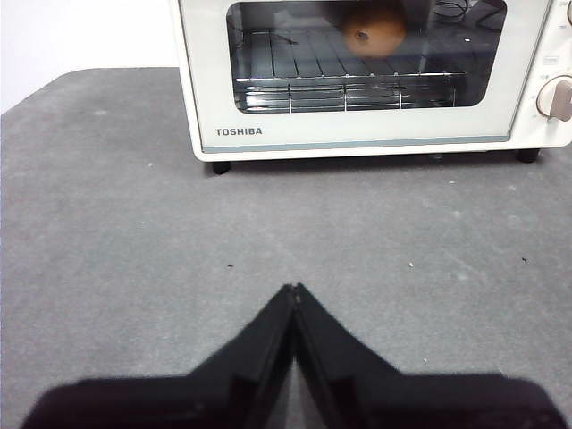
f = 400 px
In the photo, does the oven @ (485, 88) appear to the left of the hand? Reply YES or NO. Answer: NO
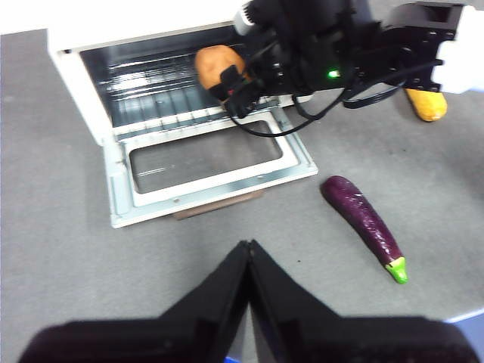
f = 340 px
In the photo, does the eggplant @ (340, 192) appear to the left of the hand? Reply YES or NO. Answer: NO
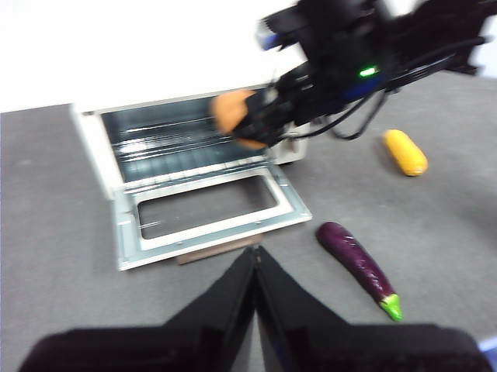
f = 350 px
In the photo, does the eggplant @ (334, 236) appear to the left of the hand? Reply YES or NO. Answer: NO
